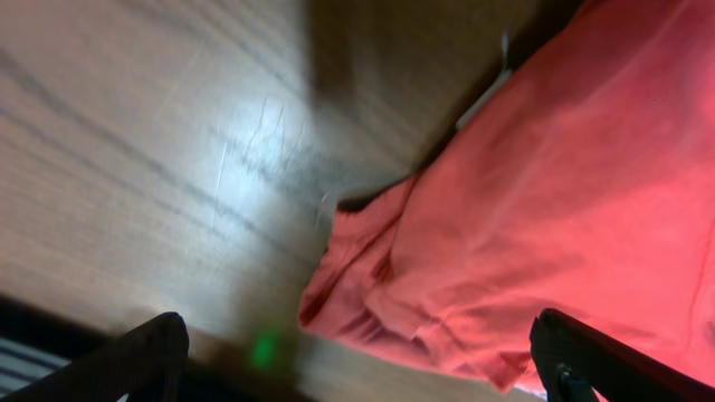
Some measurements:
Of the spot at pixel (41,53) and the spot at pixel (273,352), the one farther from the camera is the spot at pixel (273,352).
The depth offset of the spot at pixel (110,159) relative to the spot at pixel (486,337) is -1 inch.
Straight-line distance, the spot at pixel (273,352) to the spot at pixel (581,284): 7 inches.
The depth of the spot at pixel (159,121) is 6 inches.
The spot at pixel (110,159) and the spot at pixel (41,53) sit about 2 inches from each other.
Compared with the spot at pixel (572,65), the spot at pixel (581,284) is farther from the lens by 2 inches.
